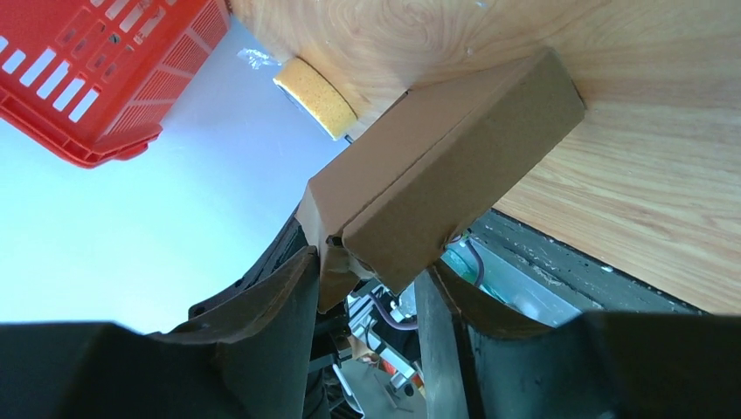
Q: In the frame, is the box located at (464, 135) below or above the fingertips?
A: Above.
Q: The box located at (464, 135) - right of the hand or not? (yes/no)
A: Yes.
